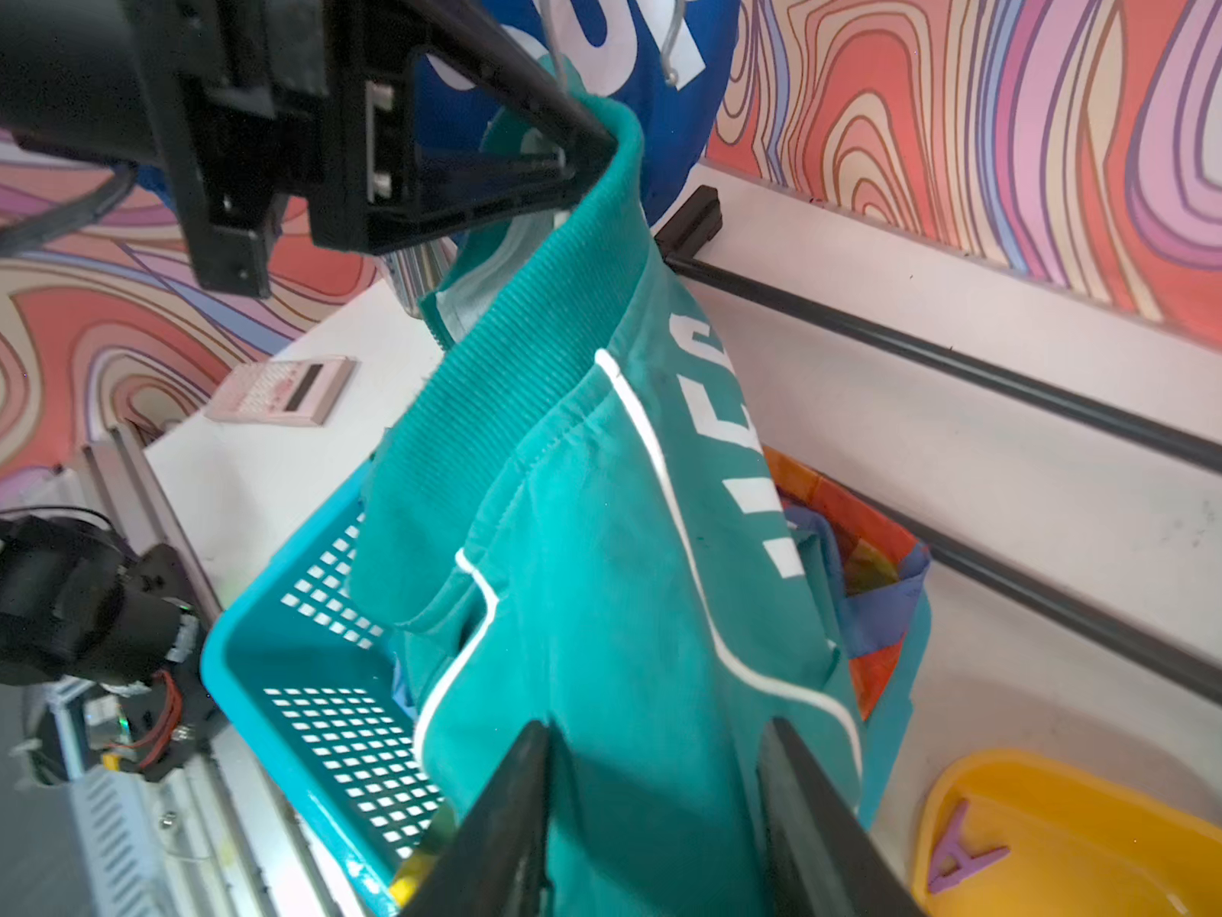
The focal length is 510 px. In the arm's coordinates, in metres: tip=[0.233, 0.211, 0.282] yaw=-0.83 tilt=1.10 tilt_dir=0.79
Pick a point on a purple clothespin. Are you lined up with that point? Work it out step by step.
Purple clothespin: pixel (952, 876)
Going straight down, the gripper lands at: (656, 751)
Offset right in the image ≈ 0.138 m
Offset up in the image ≈ -0.021 m
Image right, in the arm's axes = (cos(yaw), sin(yaw)) = (cos(-0.83), sin(-0.83)) = (0.675, -0.738)
Image up, in the arm's axes = (-sin(yaw), cos(yaw)) = (0.738, 0.675)
Move = offset right × image right + offset up × image up = 0.138 × (0.675, -0.738) + (-0.021) × (0.738, 0.675) = (0.078, -0.116) m
New position = tip + move = (0.233, 0.211) + (0.078, -0.116) = (0.311, 0.095) m
Length of the move = √(0.078² + (-0.116)²) = 0.140 m
Lined up (within 0.02 m)? 0.140 ≥ 0.02, so no
